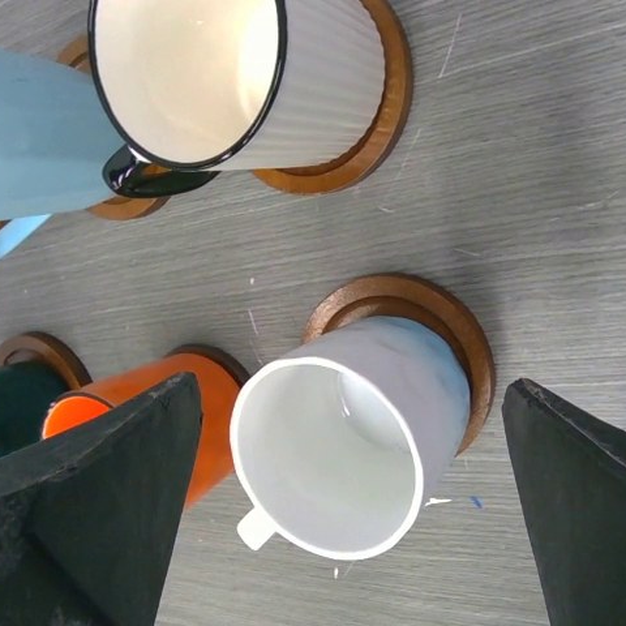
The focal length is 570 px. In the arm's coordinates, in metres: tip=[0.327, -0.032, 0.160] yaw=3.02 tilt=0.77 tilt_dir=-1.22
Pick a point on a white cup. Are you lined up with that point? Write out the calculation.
White cup: at (351, 424)
Spot straight below the gripper: (474, 301)
Gap right in the picture ≈ -0.064 m
Gap up in the picture ≈ -0.072 m
Picture right, in the arm's axes = (cos(yaw), sin(yaw)) = (cos(3.02), sin(3.02)) = (-0.993, 0.121)
Picture up, in the arm's axes = (-sin(yaw), cos(yaw)) = (-0.121, -0.993)
Move = gap right · picture right + gap up · picture up = -0.064 · (-0.993, 0.121) + (-0.072) · (-0.121, -0.993) = (0.072, 0.064) m
New position = tip + move = (0.327, -0.032) + (0.072, 0.064) = (0.399, 0.032) m
Length of the move = √(0.072² + 0.064²) = 0.096 m
Lined up (within 0.02 m)? 0.096 ≥ 0.02, so no
